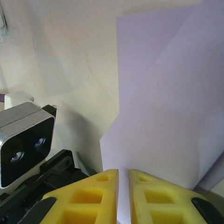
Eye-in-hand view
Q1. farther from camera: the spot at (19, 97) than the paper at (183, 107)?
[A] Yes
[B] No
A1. [A] Yes

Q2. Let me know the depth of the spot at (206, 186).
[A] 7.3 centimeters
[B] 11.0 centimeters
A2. [A] 7.3 centimeters

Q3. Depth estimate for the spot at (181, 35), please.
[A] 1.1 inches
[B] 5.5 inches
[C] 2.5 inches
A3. [C] 2.5 inches

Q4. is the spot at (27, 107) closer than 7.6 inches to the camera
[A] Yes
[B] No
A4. [A] Yes

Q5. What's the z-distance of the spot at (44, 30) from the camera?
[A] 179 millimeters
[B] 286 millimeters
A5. [A] 179 millimeters

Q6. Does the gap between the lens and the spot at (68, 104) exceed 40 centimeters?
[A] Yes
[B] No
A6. [B] No

